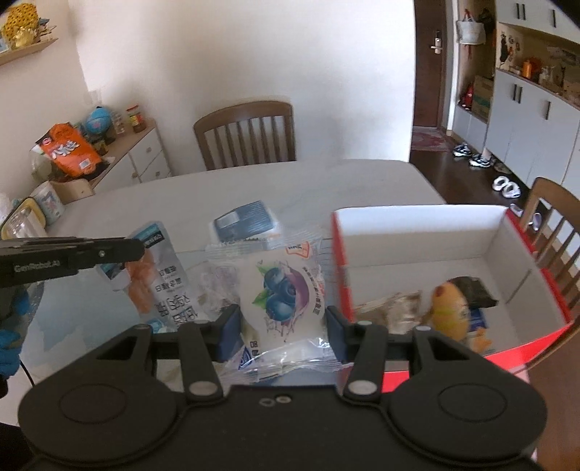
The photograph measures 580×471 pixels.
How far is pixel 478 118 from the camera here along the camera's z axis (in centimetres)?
188.4

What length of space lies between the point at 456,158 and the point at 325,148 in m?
1.740

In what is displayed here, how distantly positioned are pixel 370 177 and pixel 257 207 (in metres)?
0.294

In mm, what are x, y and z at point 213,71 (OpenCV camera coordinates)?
(-319, -801, 1009)

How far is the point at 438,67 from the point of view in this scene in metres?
2.103

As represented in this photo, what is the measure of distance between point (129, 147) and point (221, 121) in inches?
16.72

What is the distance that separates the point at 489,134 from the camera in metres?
1.780

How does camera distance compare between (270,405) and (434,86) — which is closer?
(270,405)

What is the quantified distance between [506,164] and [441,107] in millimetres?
1183

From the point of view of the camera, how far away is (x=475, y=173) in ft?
6.313

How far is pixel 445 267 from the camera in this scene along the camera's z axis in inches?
14.77

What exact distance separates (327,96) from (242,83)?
0.399m

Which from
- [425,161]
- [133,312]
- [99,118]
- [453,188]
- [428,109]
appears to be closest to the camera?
[133,312]

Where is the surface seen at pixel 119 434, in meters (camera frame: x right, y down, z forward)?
(-0.032, 0.036, 0.035)

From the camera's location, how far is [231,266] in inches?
5.99

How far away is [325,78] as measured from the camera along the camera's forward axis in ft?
3.406

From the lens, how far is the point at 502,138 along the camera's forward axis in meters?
1.607

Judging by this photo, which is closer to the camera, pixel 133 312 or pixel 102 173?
pixel 133 312

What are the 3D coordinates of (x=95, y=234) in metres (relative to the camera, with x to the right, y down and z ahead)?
(-0.483, -0.034, 0.571)

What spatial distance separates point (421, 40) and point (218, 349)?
10.547 feet

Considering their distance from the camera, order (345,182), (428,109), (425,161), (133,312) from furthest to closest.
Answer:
(428,109) → (425,161) → (345,182) → (133,312)

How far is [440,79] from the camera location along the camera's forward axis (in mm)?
2208

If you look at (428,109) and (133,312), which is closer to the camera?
(133,312)
